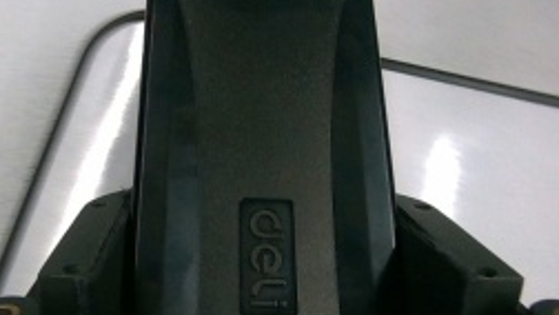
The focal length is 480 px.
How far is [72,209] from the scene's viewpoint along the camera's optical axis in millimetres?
117

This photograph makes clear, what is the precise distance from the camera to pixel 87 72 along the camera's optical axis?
13.3 centimetres

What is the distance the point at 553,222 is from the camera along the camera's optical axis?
5.08 inches

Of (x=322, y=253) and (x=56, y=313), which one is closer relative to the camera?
(x=56, y=313)

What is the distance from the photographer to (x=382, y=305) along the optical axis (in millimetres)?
78

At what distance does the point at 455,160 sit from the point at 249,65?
6.8cm

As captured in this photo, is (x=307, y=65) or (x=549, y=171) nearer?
(x=307, y=65)

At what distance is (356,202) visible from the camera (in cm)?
8.4

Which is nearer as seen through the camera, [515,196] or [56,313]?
[56,313]

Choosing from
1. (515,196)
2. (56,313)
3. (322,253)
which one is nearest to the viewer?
(56,313)

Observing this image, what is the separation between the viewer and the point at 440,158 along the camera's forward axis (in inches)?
5.23

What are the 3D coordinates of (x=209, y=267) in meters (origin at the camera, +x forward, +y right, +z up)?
(0.075, -0.011, -0.018)

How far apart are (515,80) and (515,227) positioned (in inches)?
1.77

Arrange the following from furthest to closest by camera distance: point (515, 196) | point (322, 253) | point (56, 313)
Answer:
point (515, 196), point (322, 253), point (56, 313)

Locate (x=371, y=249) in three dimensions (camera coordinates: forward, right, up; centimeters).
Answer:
(8.1, 1.5, -1.5)

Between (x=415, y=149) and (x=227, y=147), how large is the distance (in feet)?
0.216

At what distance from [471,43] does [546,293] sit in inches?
2.88

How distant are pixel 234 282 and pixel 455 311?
0.032 meters

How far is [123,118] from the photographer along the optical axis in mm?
129

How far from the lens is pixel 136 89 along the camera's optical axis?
5.22 inches

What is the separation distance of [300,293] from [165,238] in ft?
0.077

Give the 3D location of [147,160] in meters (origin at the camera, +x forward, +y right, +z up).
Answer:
(0.081, -0.023, -0.001)

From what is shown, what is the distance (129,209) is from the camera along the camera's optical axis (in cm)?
8.3
